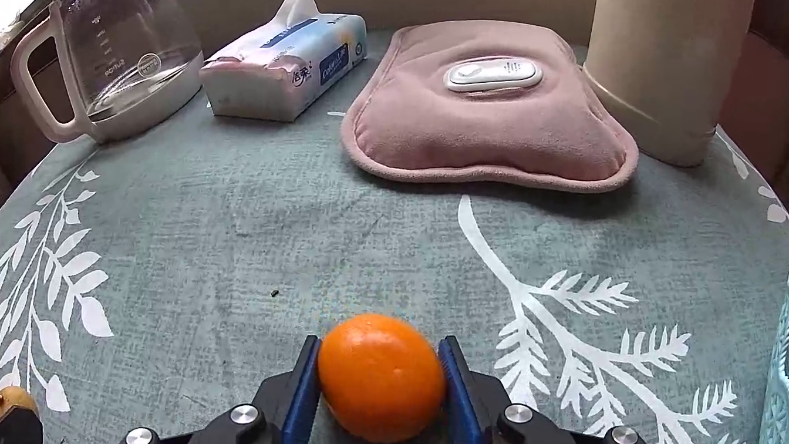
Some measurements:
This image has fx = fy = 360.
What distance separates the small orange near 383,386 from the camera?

9 centimeters.

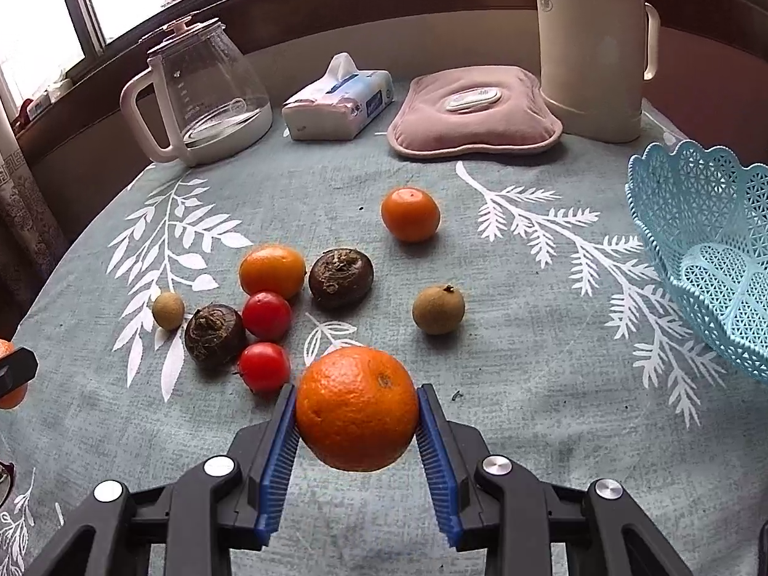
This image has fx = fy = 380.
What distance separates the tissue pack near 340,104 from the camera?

38 centimeters.

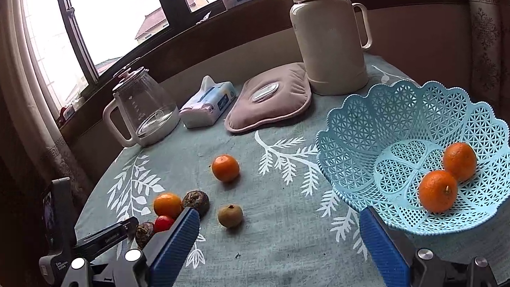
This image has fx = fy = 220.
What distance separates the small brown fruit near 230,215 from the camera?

23 centimeters.

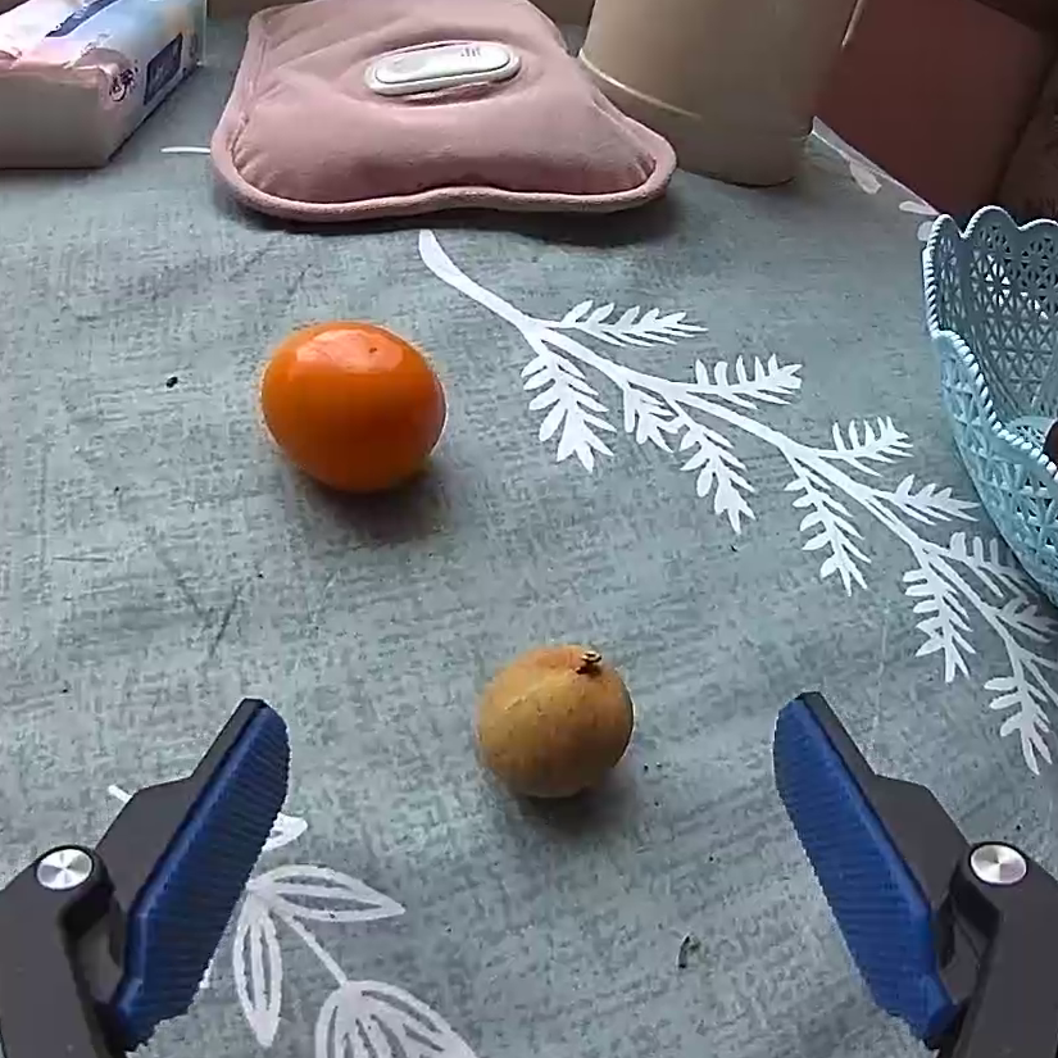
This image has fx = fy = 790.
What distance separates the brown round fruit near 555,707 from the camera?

13 centimeters.

